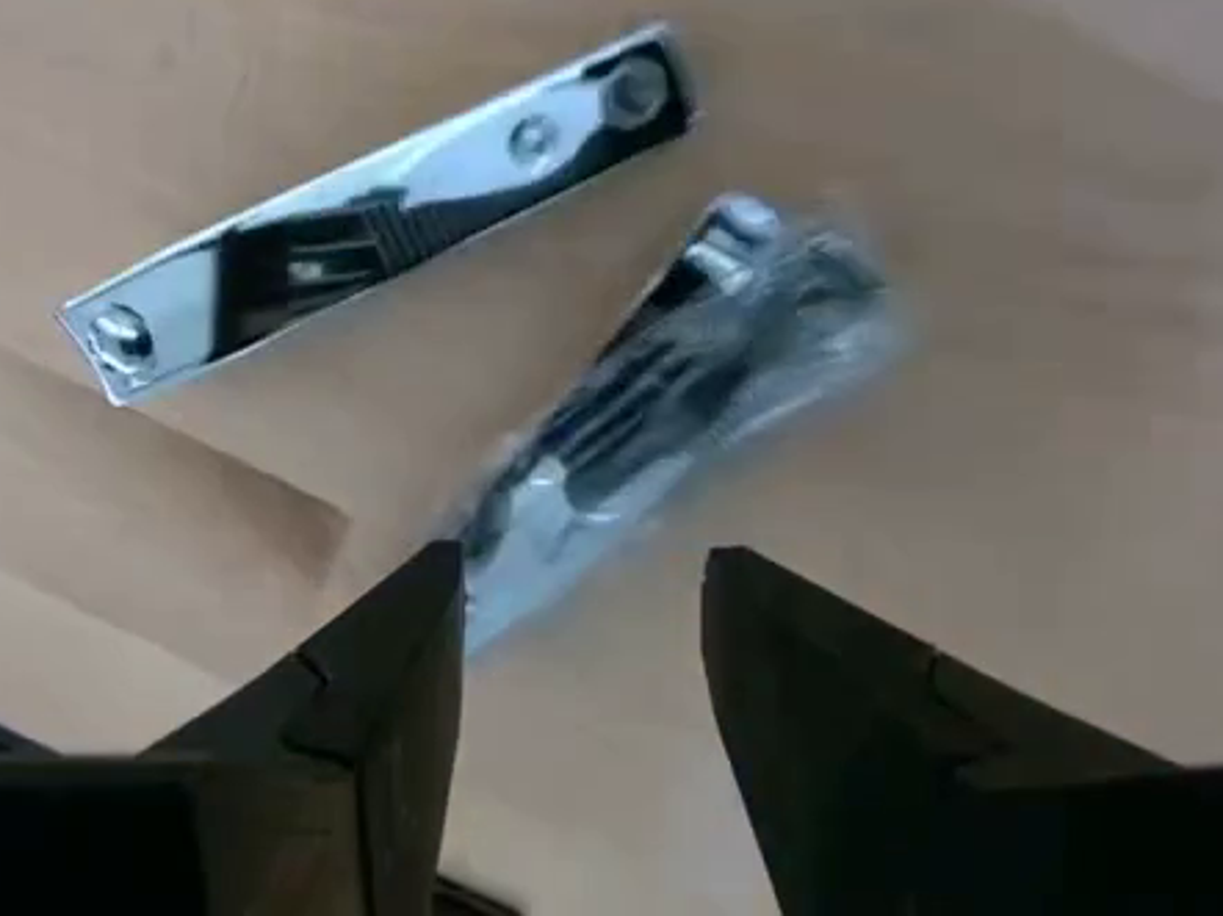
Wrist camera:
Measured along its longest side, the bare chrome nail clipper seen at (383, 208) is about 78 millimeters.
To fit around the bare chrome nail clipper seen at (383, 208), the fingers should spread 14 millimeters.
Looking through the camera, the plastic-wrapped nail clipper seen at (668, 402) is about 106 millimeters away.
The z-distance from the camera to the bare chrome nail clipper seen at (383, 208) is 101 millimeters.
